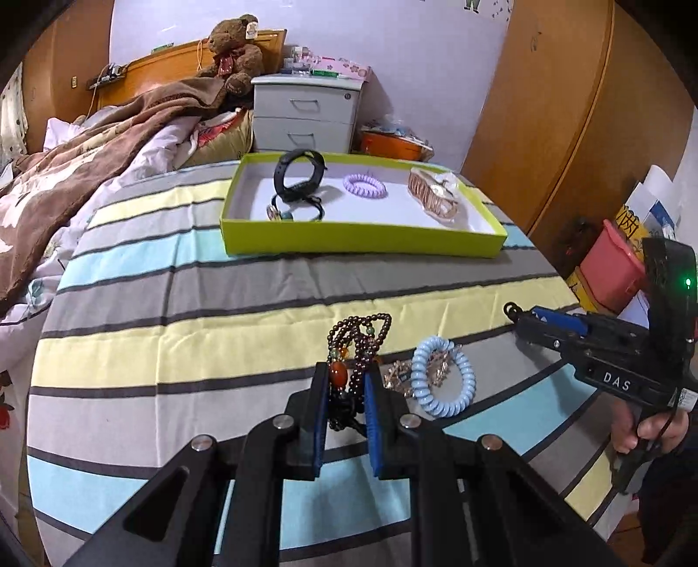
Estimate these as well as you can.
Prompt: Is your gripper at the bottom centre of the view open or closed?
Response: Slightly open.

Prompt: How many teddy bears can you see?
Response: You can see one teddy bear.

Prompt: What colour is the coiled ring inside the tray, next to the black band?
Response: The coiled ring is light purple.

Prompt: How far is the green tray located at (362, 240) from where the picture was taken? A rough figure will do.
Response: 0.22m

